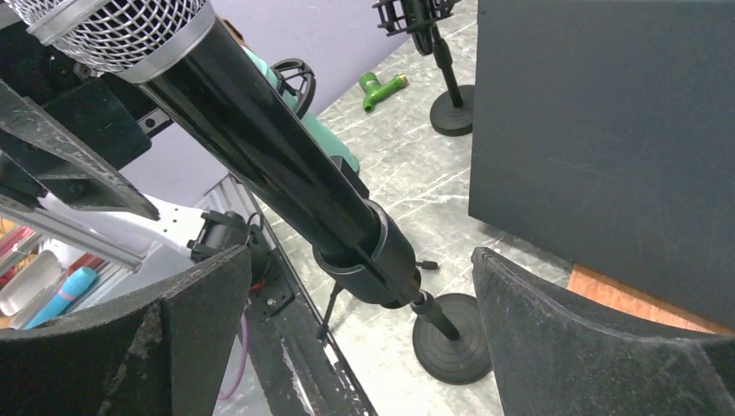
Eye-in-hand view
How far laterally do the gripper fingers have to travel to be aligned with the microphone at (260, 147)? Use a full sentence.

Measured left/right from the fingertips, the microphone at (260, 147) sits 0.04 metres left.

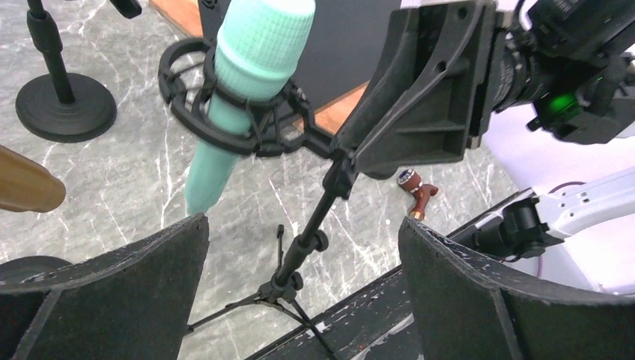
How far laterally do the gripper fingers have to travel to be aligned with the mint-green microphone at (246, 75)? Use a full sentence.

Measured left/right from the fingertips, the mint-green microphone at (246, 75) sits 0.03 metres left.

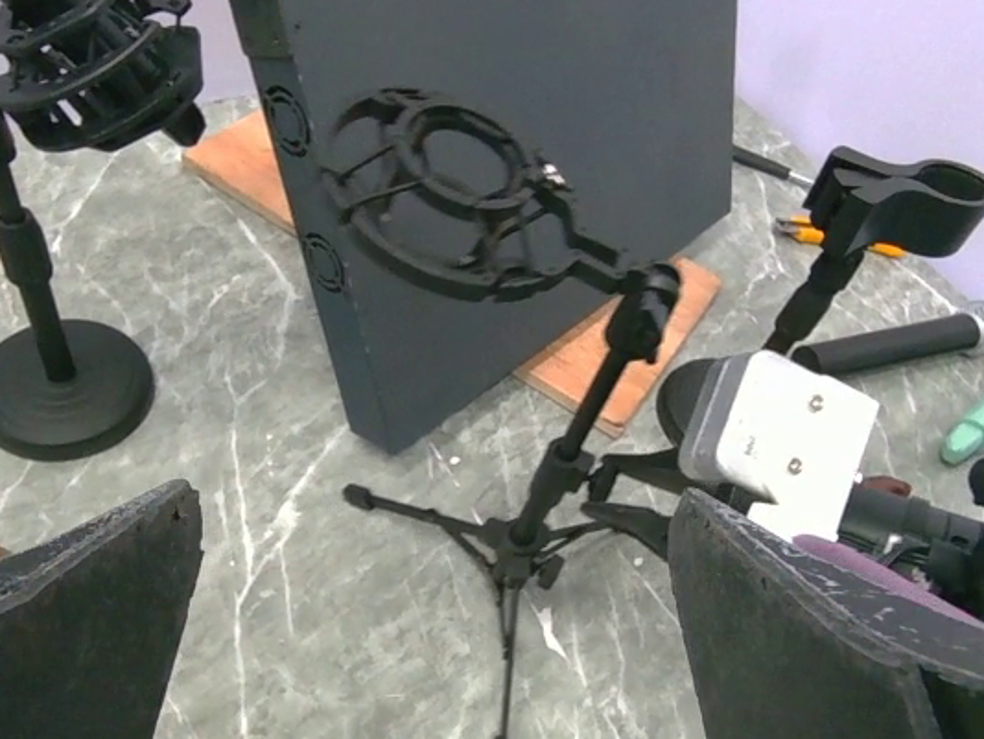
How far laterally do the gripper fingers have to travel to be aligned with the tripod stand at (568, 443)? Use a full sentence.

Measured left/right from the fingertips, the tripod stand at (568, 443) sits 0.05 metres right.

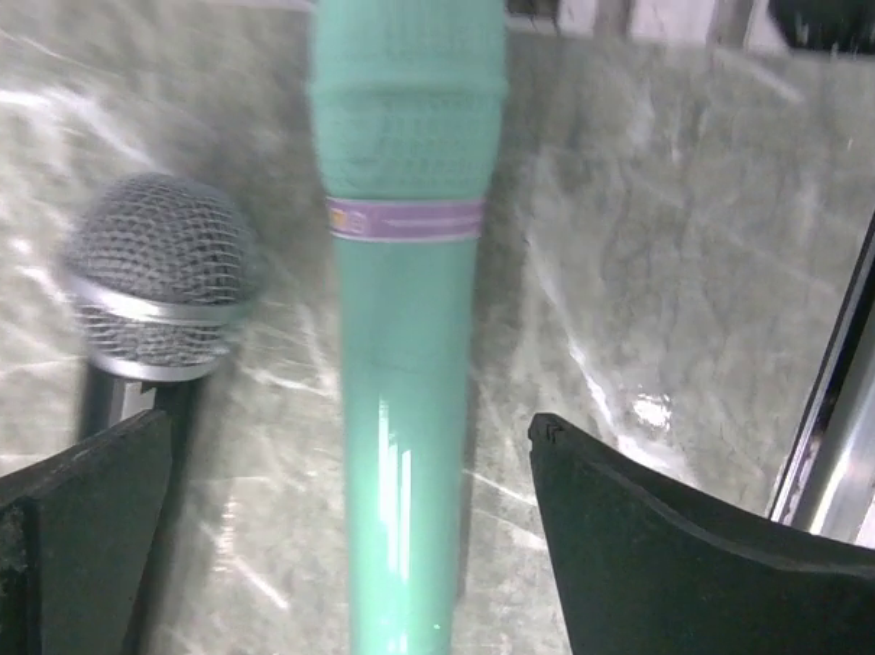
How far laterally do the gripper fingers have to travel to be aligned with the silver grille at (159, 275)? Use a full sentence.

Measured left/right from the fingertips, the silver grille at (159, 275) sits 0.04 metres left.

